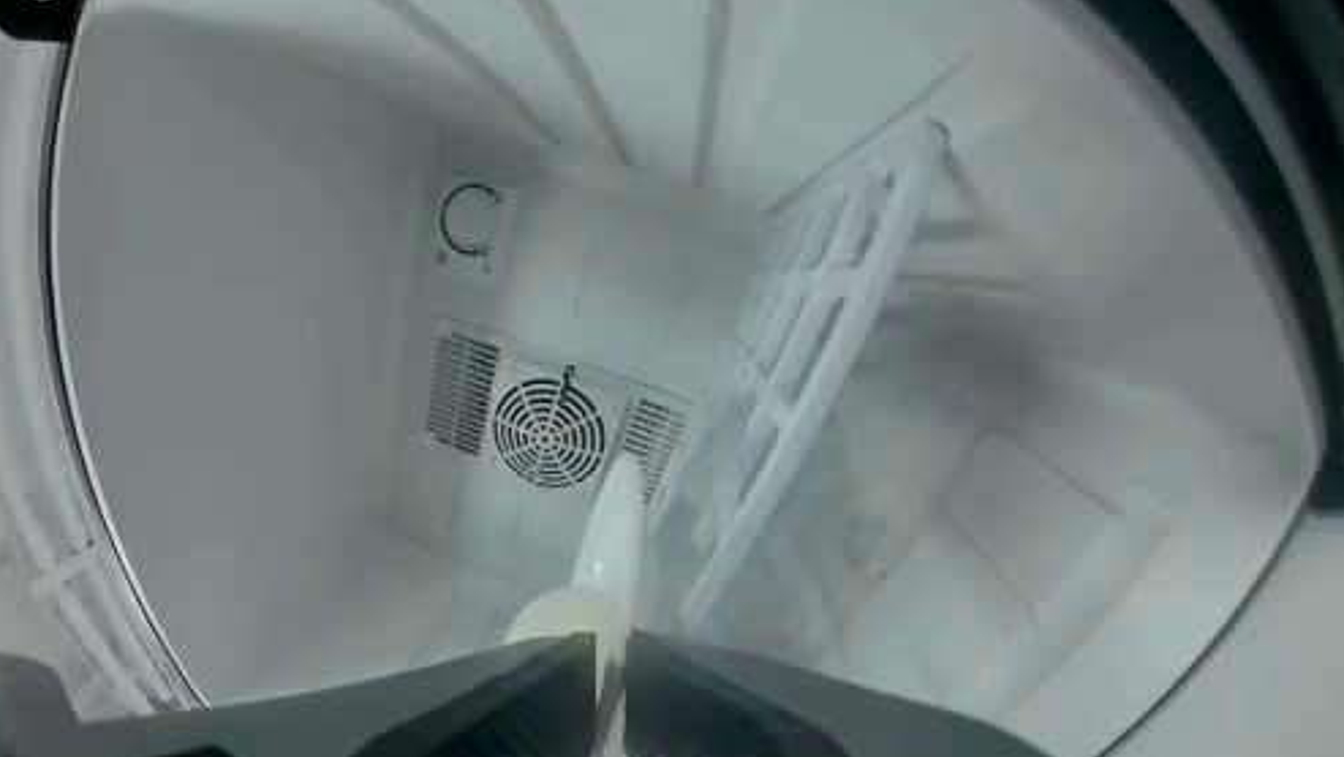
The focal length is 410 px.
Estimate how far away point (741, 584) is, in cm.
30.8
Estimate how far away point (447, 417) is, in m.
0.293
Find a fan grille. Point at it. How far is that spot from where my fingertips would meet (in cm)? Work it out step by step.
Where the fingertips would meet: pixel (594, 624), depth ≈ 10.7 cm
Fan grille: pixel (550, 434), depth ≈ 27.4 cm
Ahead = object depth − fingertip depth = 27.4 − 10.7 = 16.7 cm
Right of the fingertips ≈ -3.9 cm
Down from the fingertips ≈ -5.1 cm
Straight-line distance = √(ahead² + right² + down²) = √(16.7² + (-3.9)² + (-5.1)²) = 17.9 cm
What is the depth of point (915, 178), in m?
0.063
